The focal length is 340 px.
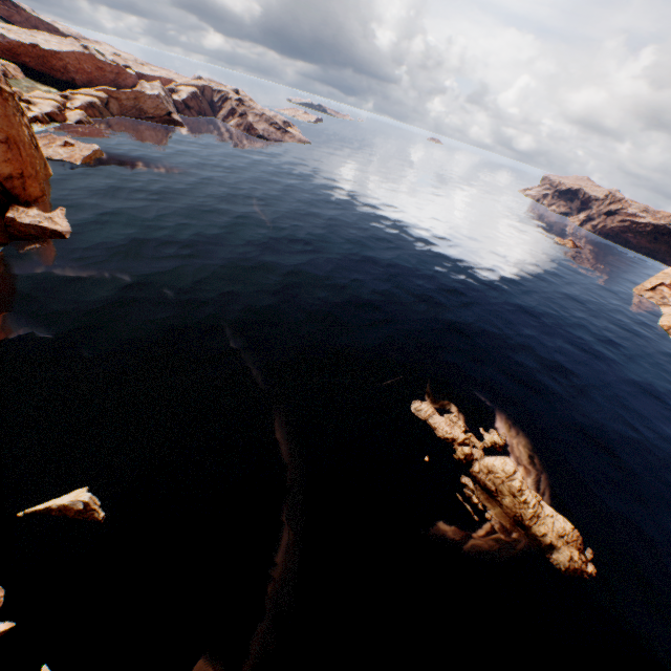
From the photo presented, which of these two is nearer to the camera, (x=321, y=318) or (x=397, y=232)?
(x=321, y=318)

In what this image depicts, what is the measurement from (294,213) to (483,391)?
167ft

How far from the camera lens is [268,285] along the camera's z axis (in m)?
44.9

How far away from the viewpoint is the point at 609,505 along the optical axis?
3011 centimetres

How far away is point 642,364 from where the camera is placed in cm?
5434

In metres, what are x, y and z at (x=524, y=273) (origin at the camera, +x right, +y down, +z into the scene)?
(42.94, -14.15, 76.12)

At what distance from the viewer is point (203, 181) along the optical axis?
231 ft

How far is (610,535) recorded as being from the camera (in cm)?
2773

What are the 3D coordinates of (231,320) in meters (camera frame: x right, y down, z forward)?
(-11.57, -1.69, 37.22)

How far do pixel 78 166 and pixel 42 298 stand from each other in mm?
42399

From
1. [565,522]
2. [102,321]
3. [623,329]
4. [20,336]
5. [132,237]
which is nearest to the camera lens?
[565,522]

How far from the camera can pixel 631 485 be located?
3272 centimetres

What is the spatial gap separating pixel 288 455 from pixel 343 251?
42.2 m

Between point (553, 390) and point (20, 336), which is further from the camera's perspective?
point (553, 390)

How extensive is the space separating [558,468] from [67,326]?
1885 inches

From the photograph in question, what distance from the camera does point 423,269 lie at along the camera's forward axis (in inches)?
2461

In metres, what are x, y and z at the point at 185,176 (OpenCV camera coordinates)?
(-31.47, -33.23, 70.19)

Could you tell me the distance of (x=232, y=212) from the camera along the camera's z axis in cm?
6138

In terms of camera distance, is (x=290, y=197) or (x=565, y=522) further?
(x=290, y=197)

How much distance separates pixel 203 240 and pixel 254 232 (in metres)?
9.59

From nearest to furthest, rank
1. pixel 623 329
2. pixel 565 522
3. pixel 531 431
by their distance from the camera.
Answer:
pixel 565 522 → pixel 531 431 → pixel 623 329

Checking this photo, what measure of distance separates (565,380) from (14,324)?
61.4 m

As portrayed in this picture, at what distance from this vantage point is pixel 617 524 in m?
28.7
